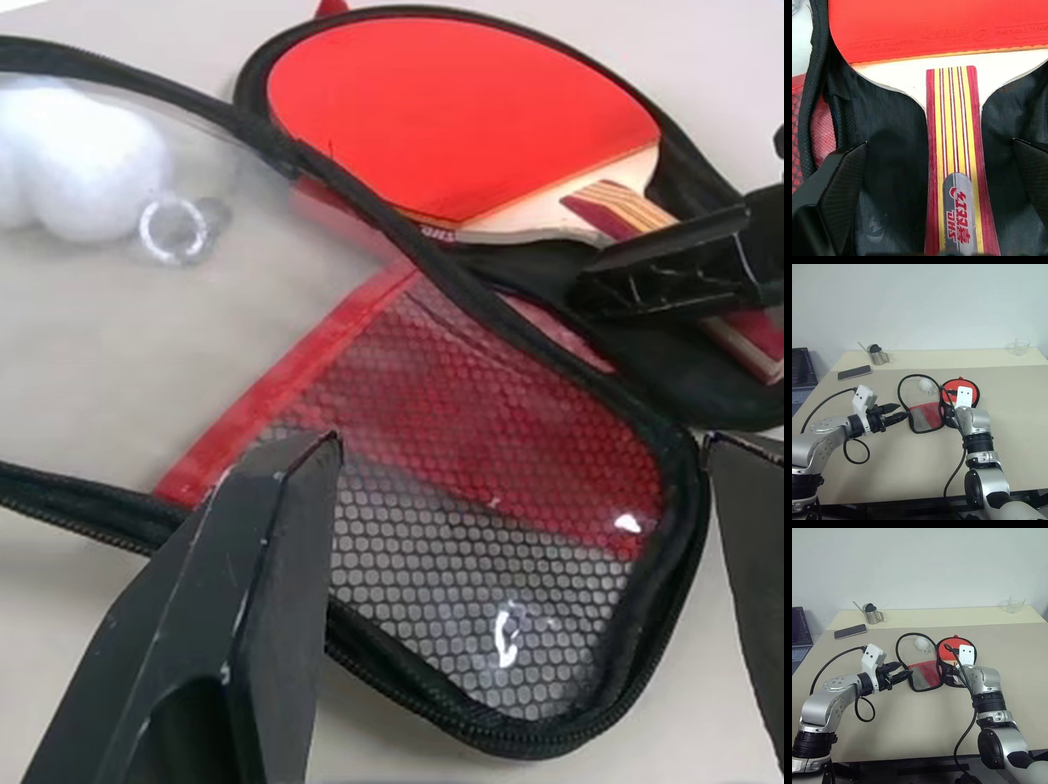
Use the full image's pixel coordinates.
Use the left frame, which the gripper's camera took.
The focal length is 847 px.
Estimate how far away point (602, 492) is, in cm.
22.9
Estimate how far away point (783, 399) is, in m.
0.256
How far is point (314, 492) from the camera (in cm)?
8.8
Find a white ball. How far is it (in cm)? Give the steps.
Location: (58, 170)
Opposite edges: (61, 235), (122, 109)
Size in the image = √((122 − 61)² + (235 − 109)²) = 140 px
Physical size ≈ 4.7 cm
Distance from the camera = focal length × physical size ÷ size in the image = 847 × 4.7 ÷ 140 = 28.4 cm
